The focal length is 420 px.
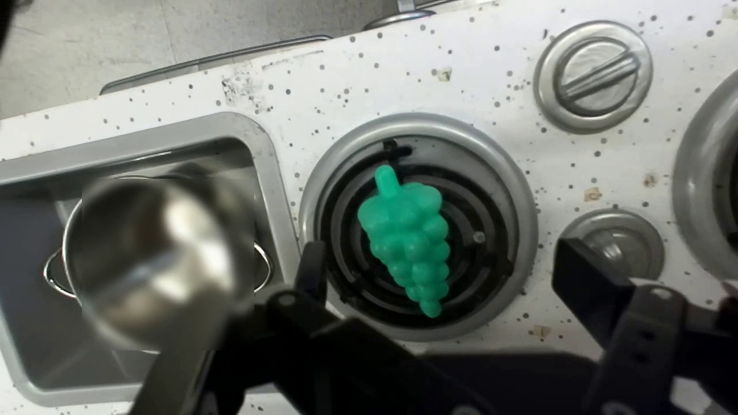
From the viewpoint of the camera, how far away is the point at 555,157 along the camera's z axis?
0.766ft

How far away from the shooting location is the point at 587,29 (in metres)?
0.216

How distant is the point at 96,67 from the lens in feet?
2.889

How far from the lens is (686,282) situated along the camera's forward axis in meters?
0.235

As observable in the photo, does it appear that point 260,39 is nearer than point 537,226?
No

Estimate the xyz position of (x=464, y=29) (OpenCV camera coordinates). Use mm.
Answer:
(52, -96, 228)

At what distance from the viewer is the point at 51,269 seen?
0.349 metres

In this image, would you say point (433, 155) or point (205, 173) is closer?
point (433, 155)

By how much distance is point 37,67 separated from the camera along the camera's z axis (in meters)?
0.898

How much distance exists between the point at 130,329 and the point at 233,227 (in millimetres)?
109

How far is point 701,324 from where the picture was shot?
4.00 inches

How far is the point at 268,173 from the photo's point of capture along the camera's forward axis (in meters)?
0.259

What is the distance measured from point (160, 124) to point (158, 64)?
709 mm

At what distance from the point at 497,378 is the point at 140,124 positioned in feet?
0.855

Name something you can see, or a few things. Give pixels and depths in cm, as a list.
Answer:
- stove [559, 166]: 23.4 cm

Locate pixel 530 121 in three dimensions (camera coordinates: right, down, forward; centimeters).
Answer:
(8.9, -4.7, 23.2)

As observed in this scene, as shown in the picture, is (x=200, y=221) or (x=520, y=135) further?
(x=200, y=221)

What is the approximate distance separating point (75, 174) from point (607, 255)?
1.140 ft
